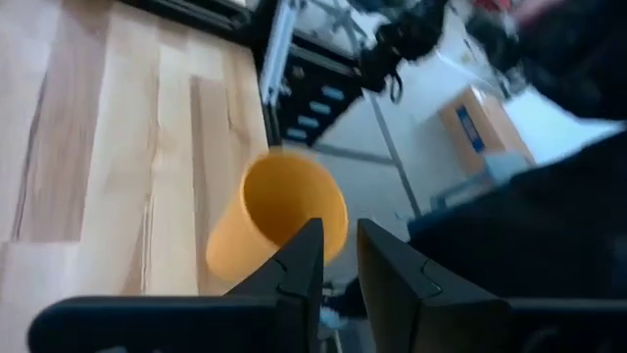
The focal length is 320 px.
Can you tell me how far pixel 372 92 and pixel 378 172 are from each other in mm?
1388

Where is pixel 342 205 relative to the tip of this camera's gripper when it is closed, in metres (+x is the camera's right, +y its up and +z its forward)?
(0.011, -0.001, 0.140)

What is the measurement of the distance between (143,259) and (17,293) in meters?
0.078

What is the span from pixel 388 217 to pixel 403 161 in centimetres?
56.5

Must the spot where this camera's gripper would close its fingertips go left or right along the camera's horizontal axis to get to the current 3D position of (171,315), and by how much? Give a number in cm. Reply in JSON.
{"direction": "left", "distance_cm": 2.6}

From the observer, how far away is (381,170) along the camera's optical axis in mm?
2013

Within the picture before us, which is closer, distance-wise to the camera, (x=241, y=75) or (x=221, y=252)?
(x=221, y=252)

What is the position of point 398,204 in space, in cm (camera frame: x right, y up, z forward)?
(50.3, -15.1, 192.9)

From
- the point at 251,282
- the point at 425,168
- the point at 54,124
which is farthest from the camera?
the point at 425,168

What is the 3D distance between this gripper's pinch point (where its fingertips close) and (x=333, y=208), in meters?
0.141

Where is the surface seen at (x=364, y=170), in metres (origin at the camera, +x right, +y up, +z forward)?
(0.298, 0.057, 1.918)

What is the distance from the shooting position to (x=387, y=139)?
224.7 cm

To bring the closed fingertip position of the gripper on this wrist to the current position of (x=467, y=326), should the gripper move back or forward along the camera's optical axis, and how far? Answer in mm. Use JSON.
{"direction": "back", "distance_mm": 65}

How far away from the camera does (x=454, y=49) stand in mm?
4019

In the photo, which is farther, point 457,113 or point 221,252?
point 457,113

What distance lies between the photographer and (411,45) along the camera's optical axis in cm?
55.5

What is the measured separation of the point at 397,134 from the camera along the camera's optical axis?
2363 mm

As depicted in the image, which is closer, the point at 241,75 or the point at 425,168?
the point at 241,75

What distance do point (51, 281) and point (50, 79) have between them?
0.638 ft

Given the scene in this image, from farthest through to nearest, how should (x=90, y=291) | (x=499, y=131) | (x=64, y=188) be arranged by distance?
(x=499, y=131) > (x=64, y=188) > (x=90, y=291)

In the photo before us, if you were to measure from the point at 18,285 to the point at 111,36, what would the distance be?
28.2cm

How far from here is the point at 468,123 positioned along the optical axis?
2786 mm

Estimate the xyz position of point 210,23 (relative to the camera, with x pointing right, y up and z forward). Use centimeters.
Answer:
(-15.1, 22.4, 45.2)

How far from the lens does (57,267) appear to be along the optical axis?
0.759ft

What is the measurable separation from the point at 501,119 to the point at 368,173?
5.645 ft

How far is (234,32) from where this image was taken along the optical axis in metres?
0.473

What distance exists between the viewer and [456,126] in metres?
2.883
